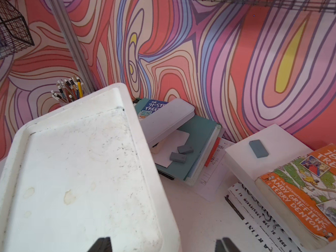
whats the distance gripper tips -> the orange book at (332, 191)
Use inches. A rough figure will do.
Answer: Around 14 in
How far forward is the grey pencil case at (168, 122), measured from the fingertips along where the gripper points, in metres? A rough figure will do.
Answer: Around 0.43 m
